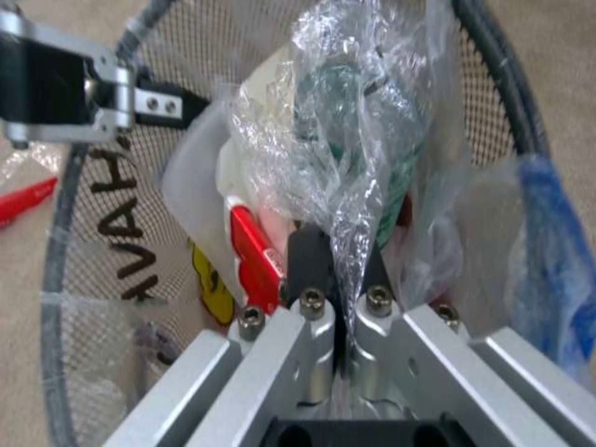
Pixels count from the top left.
I'm checking: the spot at 567,77 further than 43 cm from the camera?
Yes

Tell which is farther away: the spot at 570,156 or the spot at 542,46.
The spot at 542,46

How far does the camera sit from the spot at 554,46?
~75.3 cm

Calculate the distance from the spot at 572,115 to the spot at 542,46.
~19.4 cm

